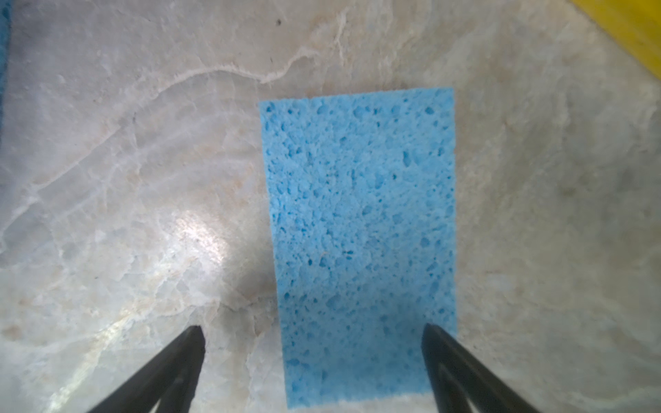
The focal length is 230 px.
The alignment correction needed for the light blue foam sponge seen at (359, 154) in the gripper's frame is 2 centimetres to the right and 6 centimetres up.
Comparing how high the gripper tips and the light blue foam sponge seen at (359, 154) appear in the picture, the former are lower.
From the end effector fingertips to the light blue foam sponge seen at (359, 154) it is 7 centimetres.
